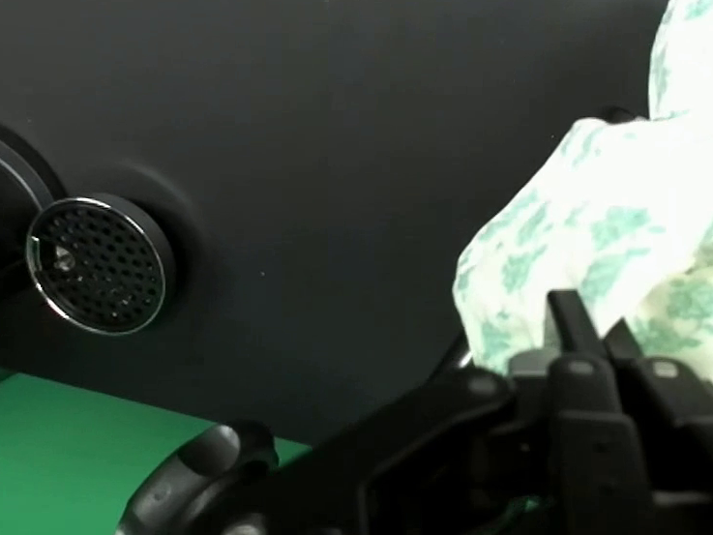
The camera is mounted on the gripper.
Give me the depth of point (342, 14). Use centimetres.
About 38.8 centimetres
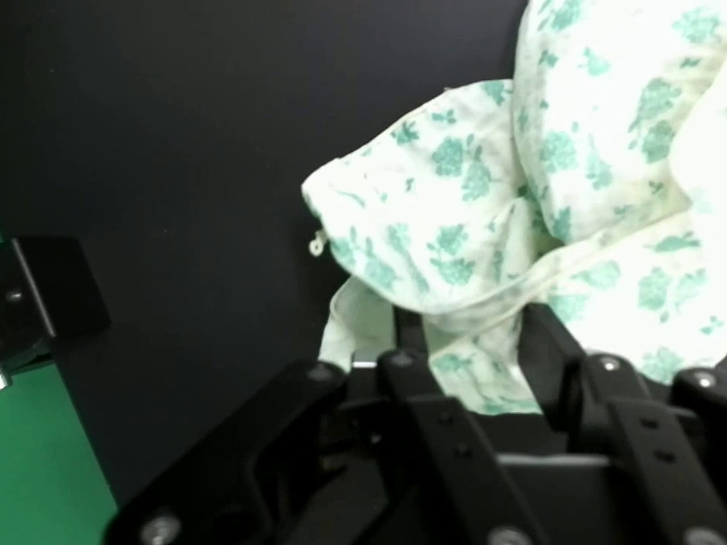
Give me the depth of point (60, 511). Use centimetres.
About 26.6 centimetres
